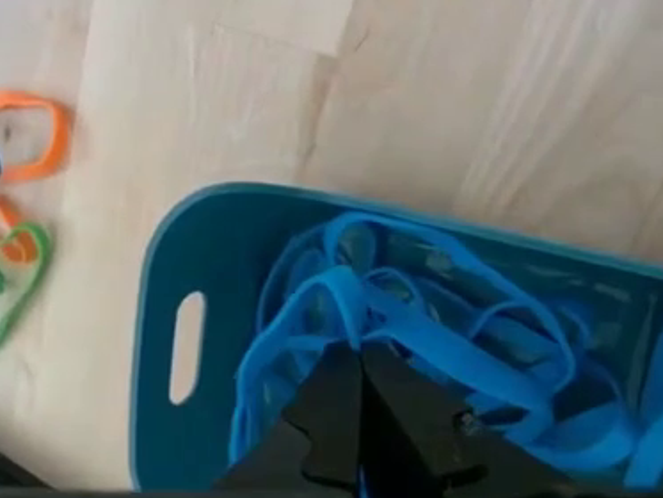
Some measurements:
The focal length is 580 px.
The z-distance from the camera to the blue basket at (192, 273) is 15 cm.
From where the picture was taken, the spot at (299, 461) is about 6 cm away.
The actual distance between the blue basket at (192, 273) and the spot at (605, 358) is close to 11 cm.
